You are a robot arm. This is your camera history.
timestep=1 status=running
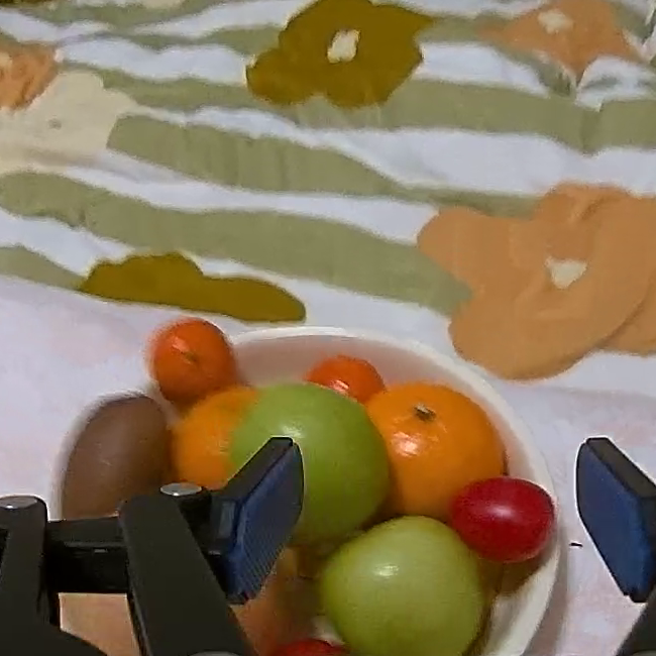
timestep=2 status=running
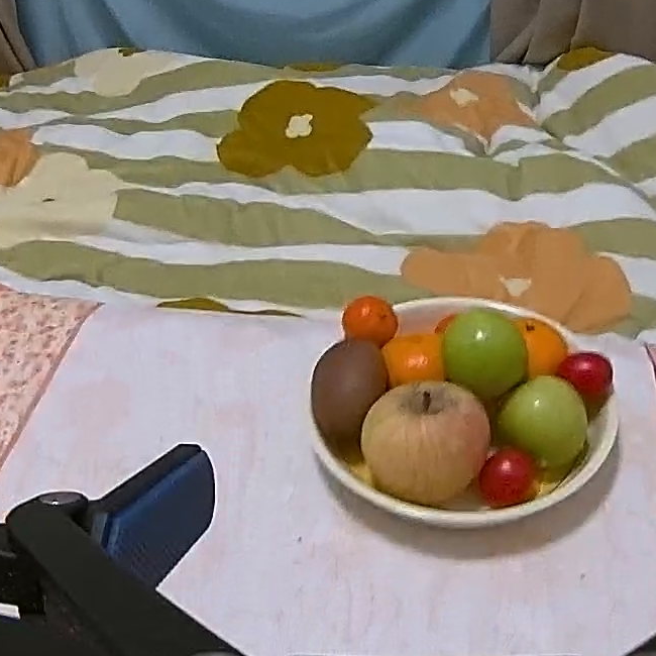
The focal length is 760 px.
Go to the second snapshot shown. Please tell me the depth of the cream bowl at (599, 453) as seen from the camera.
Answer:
The depth of the cream bowl at (599, 453) is 43.3 cm.
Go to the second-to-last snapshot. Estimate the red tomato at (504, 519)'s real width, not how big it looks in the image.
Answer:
The real width of the red tomato at (504, 519) is roughly 3.1 cm.
